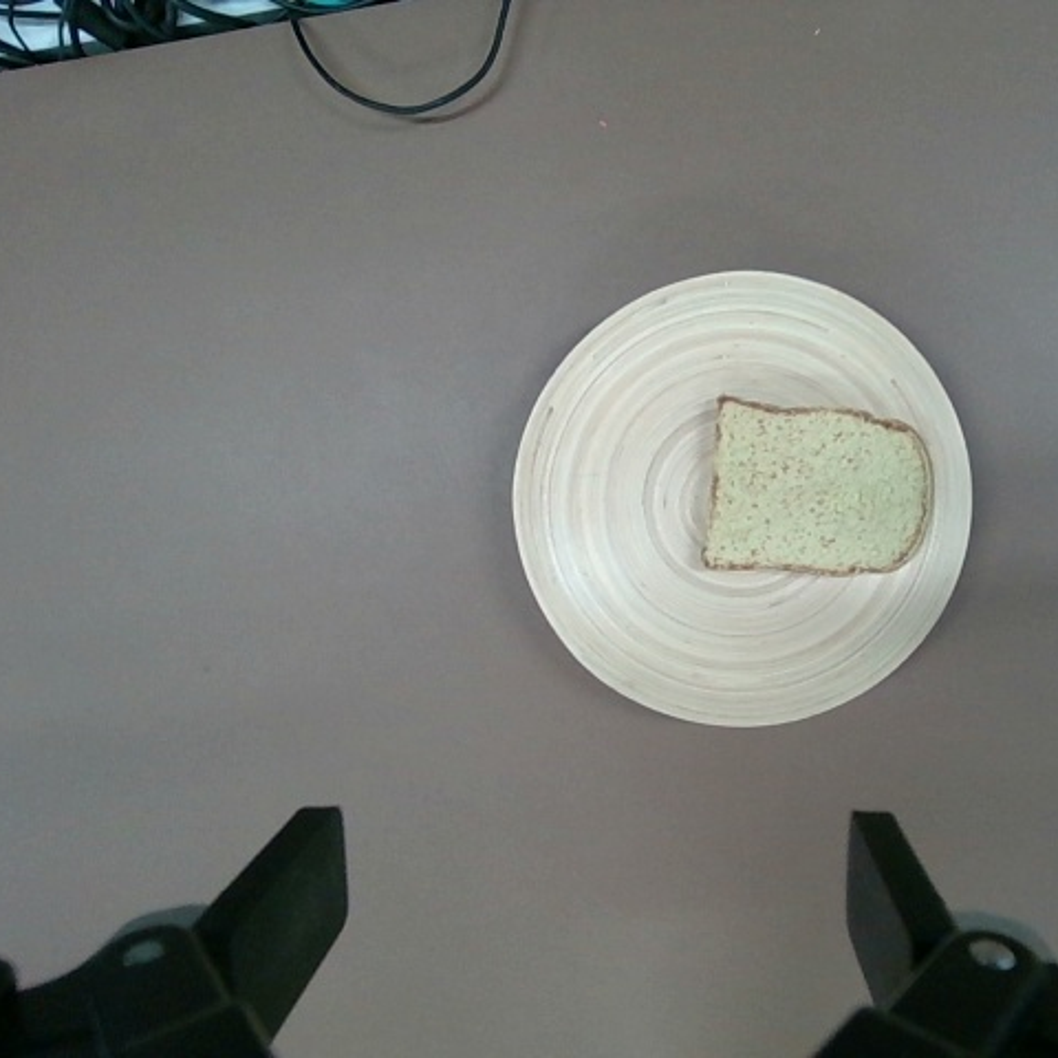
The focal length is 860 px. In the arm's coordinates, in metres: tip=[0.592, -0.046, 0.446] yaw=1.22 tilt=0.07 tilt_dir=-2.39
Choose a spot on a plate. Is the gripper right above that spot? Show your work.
Plate: at (622, 508)
Where the gripper would land: (675, 590)
Offset right in the image ~ -0.036 m
Offset up in the image ~ 0.059 m
Image right, in the arm's axes = (cos(yaw), sin(yaw)) = (cos(1.22), sin(1.22)) = (0.344, 0.939)
Image up, in the arm's axes = (-sin(yaw), cos(yaw)) = (-0.939, 0.344)
Move = offset right * image right + offset up * image up = -0.036 * (0.344, 0.939) + 0.059 * (-0.939, 0.344) = (-0.068, -0.014) m
New position = tip + move = (0.592, -0.046) + (-0.068, -0.014) = (0.524, -0.060) m
Length of the move = sqrt((-0.068)**2 + (-0.014)**2) = 0.069 m
Lined up (within 0.02 m)? 0.069 >= 0.02, so no
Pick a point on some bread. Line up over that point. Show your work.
Bread: at (816, 490)
Where the gripper would land: (675, 590)
Offset right in the image ~ 0.096 m
Offset up in the image ~ 0.068 m
Image right, in the arm's axes = (cos(yaw), sin(yaw)) = (cos(1.22), sin(1.22)) = (0.344, 0.939)
Image up, in the arm's axes = (-sin(yaw), cos(yaw)) = (-0.939, 0.344)
Move = offset right * image right + offset up * image up = 0.096 * (0.344, 0.939) + 0.068 * (-0.939, 0.344) = (-0.031, 0.114) m
New position = tip + move = (0.592, -0.046) + (-0.031, 0.114) = (0.561, 0.068) m
Length of the move = sqrt((-0.031)**2 + 0.114**2) = 0.118 m
Lined up already (within 0.02 m)? 0.118 >= 0.02, so no
